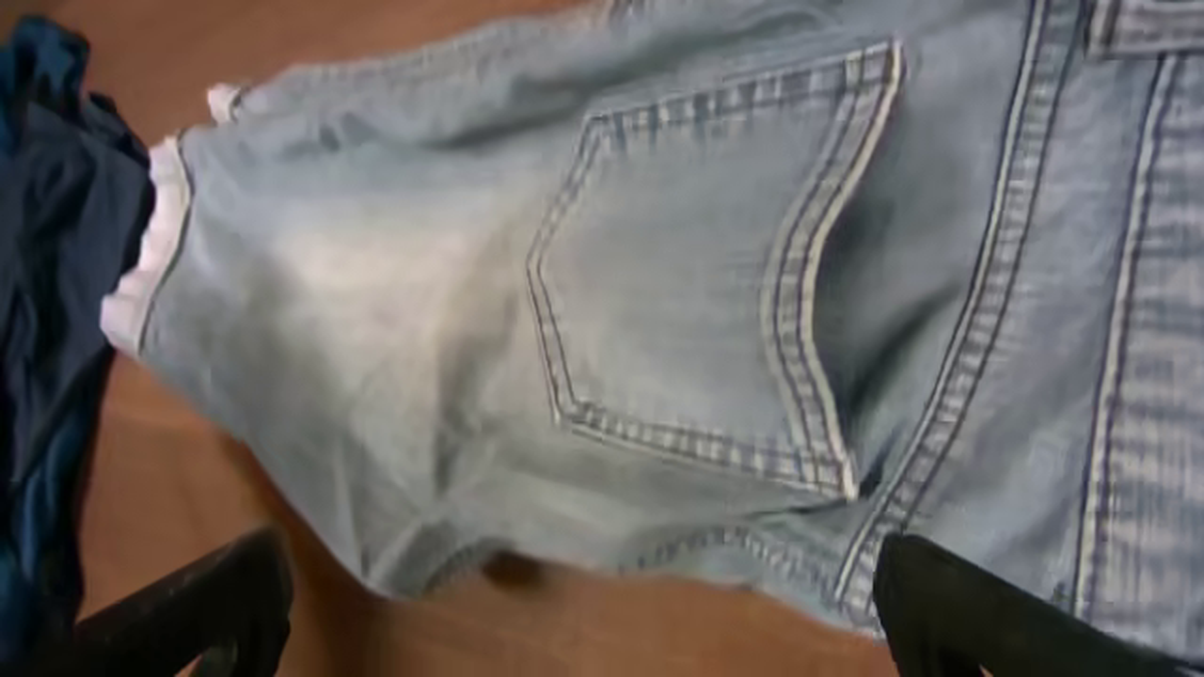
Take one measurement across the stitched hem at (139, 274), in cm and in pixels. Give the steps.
Actual span ≈ 14.2 cm
Opposite edges: (116, 347), (180, 151)
Span in the image = √((180 - 116)² + (347 - 151)²) = 206 px
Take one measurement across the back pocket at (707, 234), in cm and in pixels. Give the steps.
Actual span ≈ 14.3 cm
Opposite edges: (683, 457), (724, 79)
Span in the image = √((724 - 683)² + (457 - 79)²) = 380 px
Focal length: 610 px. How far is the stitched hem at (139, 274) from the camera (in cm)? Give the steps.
Depth = focal length × actual span / span in the image = 610 × 14.2 / 206 = 42.0 cm
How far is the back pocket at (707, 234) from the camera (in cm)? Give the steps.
Depth = focal length × actual span / span in the image = 610 × 14.3 / 380 = 23.0 cm
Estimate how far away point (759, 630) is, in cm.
21.4
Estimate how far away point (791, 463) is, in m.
0.209
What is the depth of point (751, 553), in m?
0.217
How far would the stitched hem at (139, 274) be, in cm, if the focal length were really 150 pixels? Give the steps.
Depth = focal length × actual span / span in the image = 150 × 14.2 / 206 = 10.3 cm
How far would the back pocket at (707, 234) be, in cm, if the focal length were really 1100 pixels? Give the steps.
Depth = focal length × actual span / span in the image = 1100 × 14.3 / 380 = 41.4 cm
